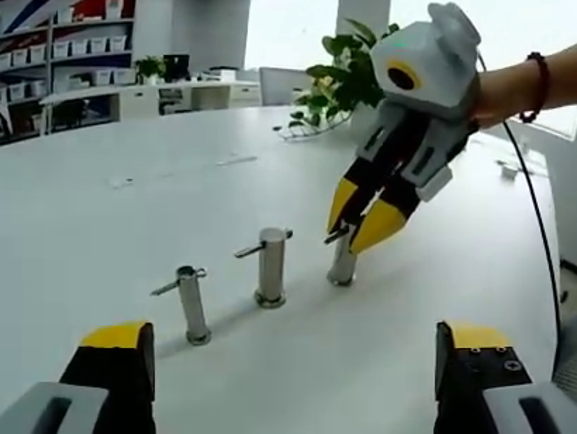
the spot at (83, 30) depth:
3.42 meters.
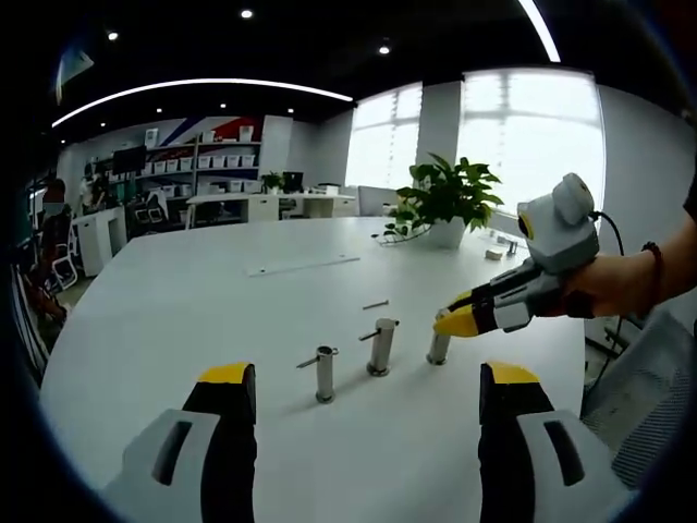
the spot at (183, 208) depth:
3.73 meters.
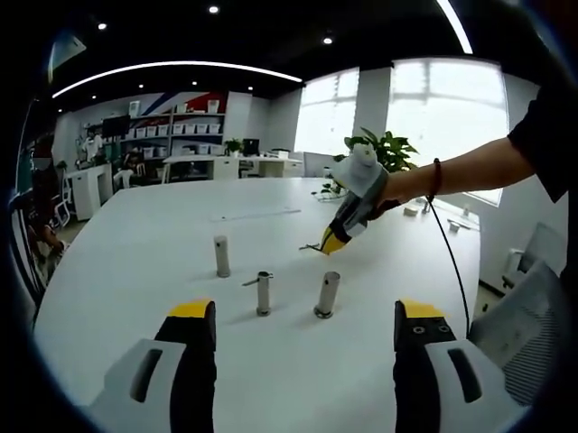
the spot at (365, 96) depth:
2.67 meters.
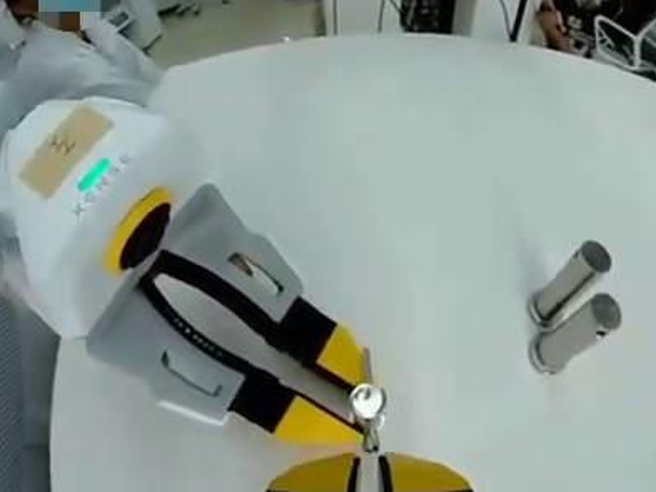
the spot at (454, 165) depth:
0.26 meters.
